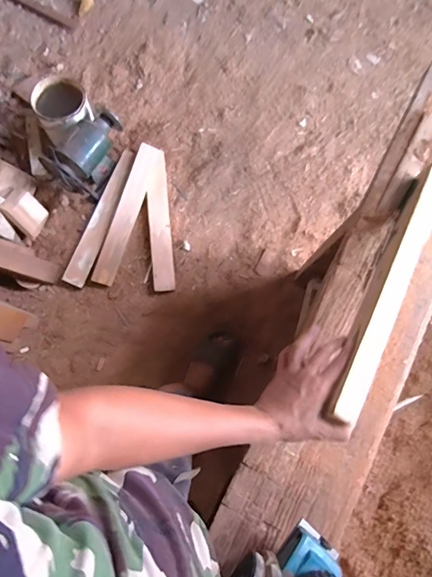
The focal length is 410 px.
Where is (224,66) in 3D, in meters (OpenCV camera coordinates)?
(0.032, -0.868, 1.625)

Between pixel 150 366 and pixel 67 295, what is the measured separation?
0.365 metres

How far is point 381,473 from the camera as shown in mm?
1182

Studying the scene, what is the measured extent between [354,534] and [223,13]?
74.59 inches

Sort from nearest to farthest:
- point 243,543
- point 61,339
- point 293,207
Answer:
point 243,543, point 61,339, point 293,207

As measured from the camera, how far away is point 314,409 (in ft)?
1.853

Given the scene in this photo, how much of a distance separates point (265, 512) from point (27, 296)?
1059 mm

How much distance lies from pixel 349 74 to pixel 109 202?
1054 mm

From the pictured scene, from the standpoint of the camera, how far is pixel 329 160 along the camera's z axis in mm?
1540

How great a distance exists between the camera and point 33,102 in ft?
4.627

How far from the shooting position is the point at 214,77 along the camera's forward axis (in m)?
1.605

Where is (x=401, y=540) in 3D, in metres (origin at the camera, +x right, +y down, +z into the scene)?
(0.479, 0.652, 1.073)

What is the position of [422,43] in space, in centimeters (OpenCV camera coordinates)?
(81.8, -97.1, 164.5)

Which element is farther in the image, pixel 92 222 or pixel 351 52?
pixel 351 52

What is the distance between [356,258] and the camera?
0.777 m

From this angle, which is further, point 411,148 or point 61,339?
point 61,339

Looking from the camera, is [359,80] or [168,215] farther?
[359,80]

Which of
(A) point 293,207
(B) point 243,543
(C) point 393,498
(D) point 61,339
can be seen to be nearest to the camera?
(B) point 243,543

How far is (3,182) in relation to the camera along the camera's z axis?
137.9 centimetres

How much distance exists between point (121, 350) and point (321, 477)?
2.793 ft

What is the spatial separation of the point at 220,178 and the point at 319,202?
366 mm

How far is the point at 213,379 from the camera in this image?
4.397ft

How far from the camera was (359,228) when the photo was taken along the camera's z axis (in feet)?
2.581
